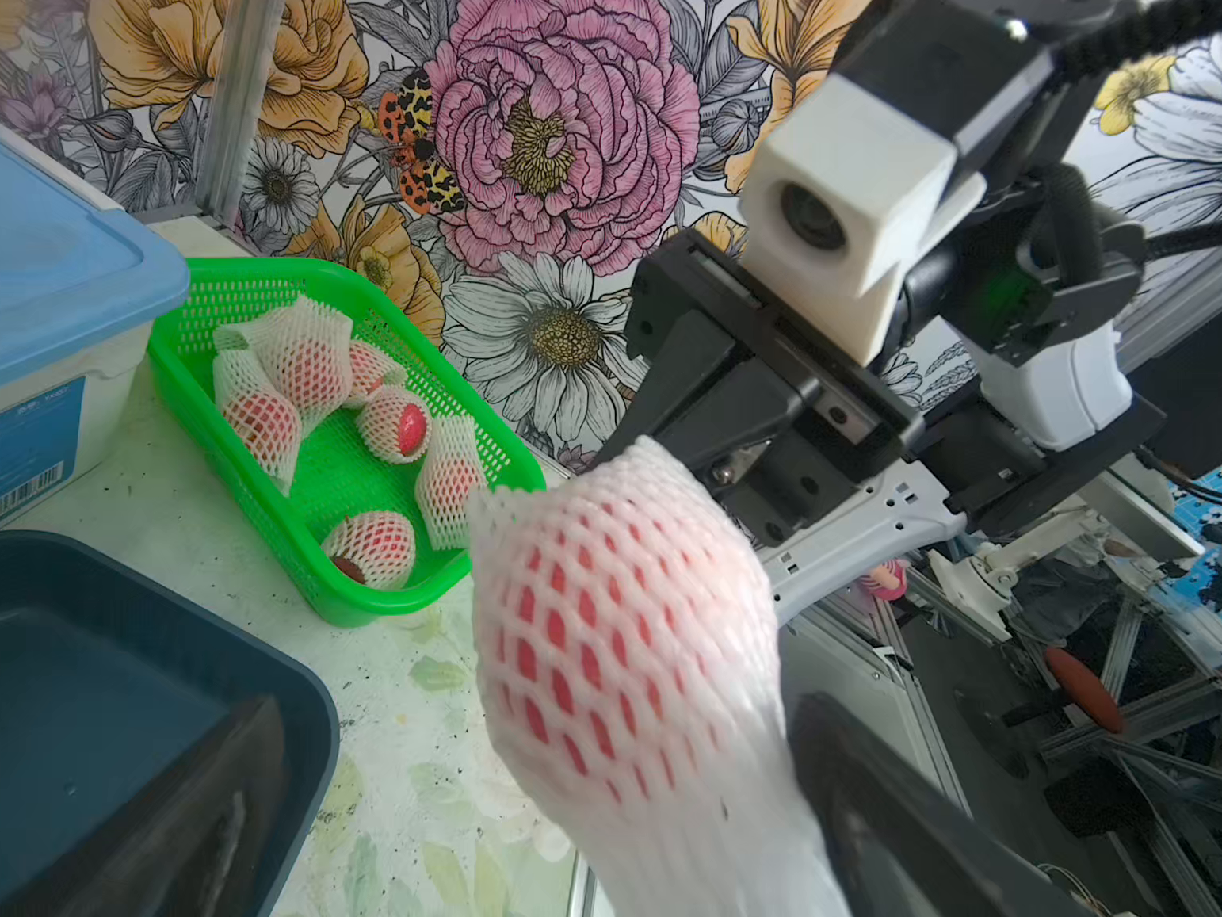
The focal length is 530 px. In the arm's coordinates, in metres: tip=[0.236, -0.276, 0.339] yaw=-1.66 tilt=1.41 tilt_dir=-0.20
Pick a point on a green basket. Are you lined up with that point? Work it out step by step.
Green basket: at (391, 609)
Where the gripper would land if lowered straight down: (511, 753)
Gap right in the picture ≈ 0.028 m (as if seen from straight overhead; perspective puts the point's pixel left of the landing spot)
Gap up in the picture ≈ 0.175 m
Picture right, in the arm's axes = (cos(yaw), sin(yaw)) = (cos(-1.66), sin(-1.66)) = (-0.089, -0.996)
Picture up, in the arm's axes = (-sin(yaw), cos(yaw)) = (0.996, -0.089)
Move = gap right · picture right + gap up · picture up = 0.028 · (-0.089, -0.996) + 0.175 · (0.996, -0.089) = (0.172, -0.043) m
New position = tip + move = (0.236, -0.276) + (0.172, -0.043) = (0.408, -0.319) m
Distance to move = √(0.172² + (-0.043)²) = 0.177 m
Lined up (within 0.02 m)? 0.177 ≥ 0.02, so no
